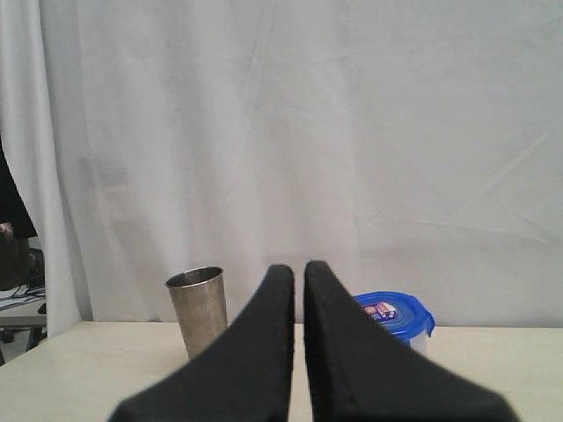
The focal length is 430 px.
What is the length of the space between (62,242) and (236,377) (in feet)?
3.210

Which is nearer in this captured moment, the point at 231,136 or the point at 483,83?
the point at 483,83

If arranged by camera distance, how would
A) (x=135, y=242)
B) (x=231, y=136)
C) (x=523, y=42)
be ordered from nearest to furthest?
(x=523, y=42) → (x=231, y=136) → (x=135, y=242)

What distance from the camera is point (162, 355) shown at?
2.436ft

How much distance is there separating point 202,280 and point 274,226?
0.518 feet

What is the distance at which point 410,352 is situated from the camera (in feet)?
0.233

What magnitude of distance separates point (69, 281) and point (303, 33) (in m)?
0.715

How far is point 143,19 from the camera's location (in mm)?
785

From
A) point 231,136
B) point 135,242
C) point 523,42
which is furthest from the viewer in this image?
point 135,242

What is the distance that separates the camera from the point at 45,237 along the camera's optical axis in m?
0.901

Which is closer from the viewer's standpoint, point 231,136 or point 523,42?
point 523,42

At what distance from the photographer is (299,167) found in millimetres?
740

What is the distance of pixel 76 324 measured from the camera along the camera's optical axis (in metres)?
0.958

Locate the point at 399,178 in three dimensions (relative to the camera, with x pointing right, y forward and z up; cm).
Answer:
(18.8, 68.4, 2.4)

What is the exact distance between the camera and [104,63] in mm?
829

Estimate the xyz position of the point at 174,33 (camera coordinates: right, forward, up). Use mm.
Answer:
(-187, 768, 281)

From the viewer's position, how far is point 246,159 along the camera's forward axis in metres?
0.771

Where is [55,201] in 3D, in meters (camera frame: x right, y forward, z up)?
(-0.465, 0.904, -0.017)

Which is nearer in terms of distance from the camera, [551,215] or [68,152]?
[551,215]

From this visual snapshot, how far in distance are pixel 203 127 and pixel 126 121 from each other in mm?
168

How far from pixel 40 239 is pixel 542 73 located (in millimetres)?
942

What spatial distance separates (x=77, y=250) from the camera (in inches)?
37.76

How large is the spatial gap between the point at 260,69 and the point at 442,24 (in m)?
0.285
